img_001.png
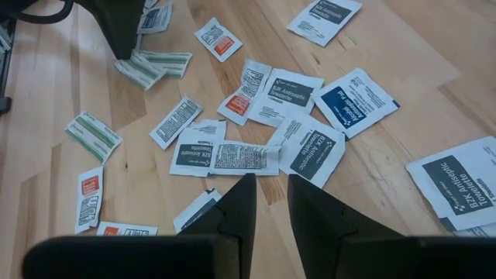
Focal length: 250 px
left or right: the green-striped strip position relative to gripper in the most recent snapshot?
left

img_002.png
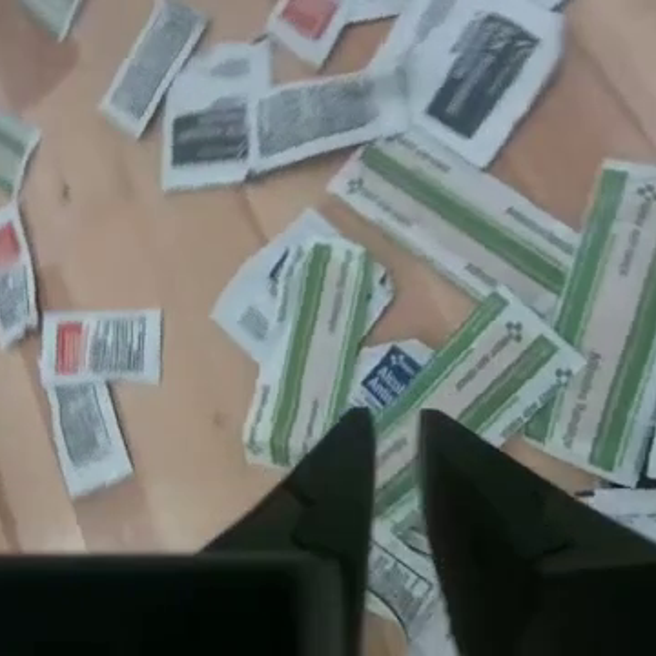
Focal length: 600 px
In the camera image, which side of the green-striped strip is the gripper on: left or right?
left

